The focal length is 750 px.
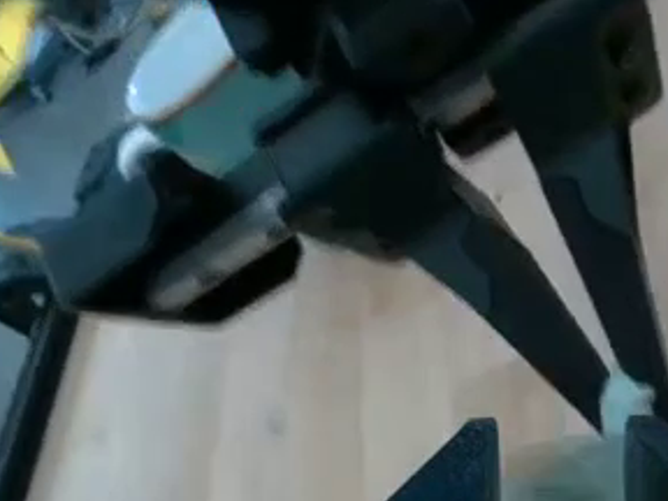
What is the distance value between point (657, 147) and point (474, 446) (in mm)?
258

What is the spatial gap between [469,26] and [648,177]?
0.196m

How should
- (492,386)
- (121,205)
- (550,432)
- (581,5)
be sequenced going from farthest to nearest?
(492,386) > (550,432) > (121,205) > (581,5)

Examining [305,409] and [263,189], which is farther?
[305,409]

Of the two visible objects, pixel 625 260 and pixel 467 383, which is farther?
pixel 467 383

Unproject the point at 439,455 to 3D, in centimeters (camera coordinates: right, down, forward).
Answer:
(1.3, 2.5, 8.9)

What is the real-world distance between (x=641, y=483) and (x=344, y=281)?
1.028 feet

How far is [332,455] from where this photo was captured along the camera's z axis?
333mm

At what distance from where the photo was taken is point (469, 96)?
151 millimetres

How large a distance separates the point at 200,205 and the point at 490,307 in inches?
2.75

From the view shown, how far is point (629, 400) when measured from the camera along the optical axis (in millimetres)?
125

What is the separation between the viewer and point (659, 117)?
0.317 m

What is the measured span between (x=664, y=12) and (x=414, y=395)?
0.727 ft

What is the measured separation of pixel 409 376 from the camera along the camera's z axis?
329 mm

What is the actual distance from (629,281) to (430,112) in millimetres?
52

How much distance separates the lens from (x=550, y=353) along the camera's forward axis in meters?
0.134

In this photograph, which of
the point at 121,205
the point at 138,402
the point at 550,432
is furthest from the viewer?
the point at 138,402

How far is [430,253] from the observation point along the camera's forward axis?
144 mm

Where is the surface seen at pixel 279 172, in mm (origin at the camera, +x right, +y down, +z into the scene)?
(-10, -15, 149)

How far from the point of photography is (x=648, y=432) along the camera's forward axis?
91mm

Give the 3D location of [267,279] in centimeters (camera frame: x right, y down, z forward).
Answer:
(-1.6, 0.8, 20.3)

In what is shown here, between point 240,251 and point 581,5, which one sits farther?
point 240,251

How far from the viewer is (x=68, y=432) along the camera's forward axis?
0.498 meters
